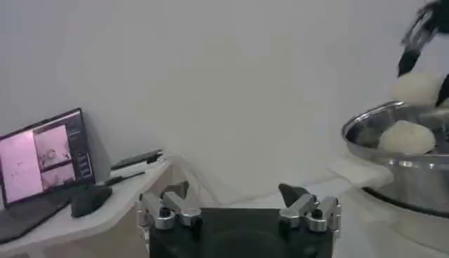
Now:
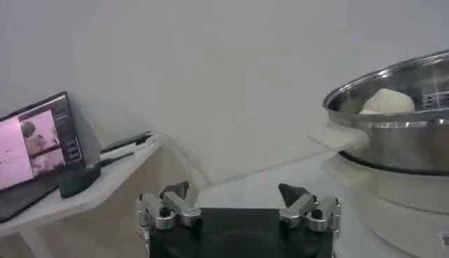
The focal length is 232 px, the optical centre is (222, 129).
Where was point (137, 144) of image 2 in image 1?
[148, 162]
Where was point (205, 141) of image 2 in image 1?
[216, 162]
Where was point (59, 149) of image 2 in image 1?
[71, 164]
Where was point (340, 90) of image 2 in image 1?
[357, 119]
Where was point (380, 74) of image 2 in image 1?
[398, 104]
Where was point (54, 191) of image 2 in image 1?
[64, 208]
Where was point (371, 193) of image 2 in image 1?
[393, 230]
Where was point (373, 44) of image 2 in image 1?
[387, 72]
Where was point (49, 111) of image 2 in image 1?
[63, 126]
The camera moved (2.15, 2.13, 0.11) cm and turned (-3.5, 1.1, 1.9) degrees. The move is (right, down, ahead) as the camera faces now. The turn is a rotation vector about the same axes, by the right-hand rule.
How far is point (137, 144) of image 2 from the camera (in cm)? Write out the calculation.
Match in image 1: (148, 162)
Lens distortion: small
With the camera's turn undone = (148, 162) rotated by (3.5, -1.1, -1.9) degrees = (145, 150)
Parallax in x = 145 - 137 = 8 px, too small to triangulate
Depth by eye ~ 68.5 cm
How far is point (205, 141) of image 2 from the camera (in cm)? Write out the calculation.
Match in image 1: (216, 162)
Lens distortion: small
With the camera's turn undone = (216, 162) rotated by (3.5, -1.1, -1.9) degrees = (212, 148)
Parallax in x = 212 - 205 = 7 px, too small to triangulate
Depth by eye ~ 74.7 cm
